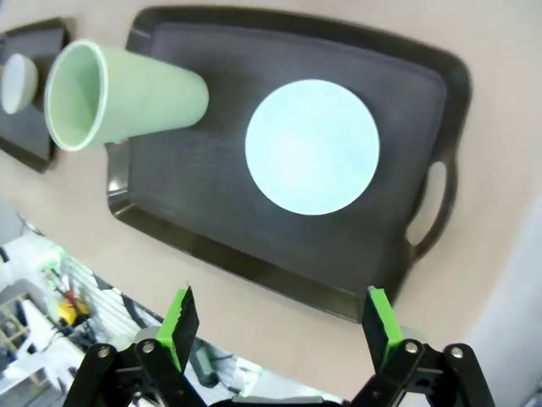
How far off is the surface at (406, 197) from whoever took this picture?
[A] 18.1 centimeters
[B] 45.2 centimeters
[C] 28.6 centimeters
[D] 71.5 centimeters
[C]
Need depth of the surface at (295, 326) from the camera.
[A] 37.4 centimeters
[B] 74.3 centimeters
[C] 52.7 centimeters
[A]
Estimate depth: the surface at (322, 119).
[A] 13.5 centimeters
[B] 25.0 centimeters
[B]
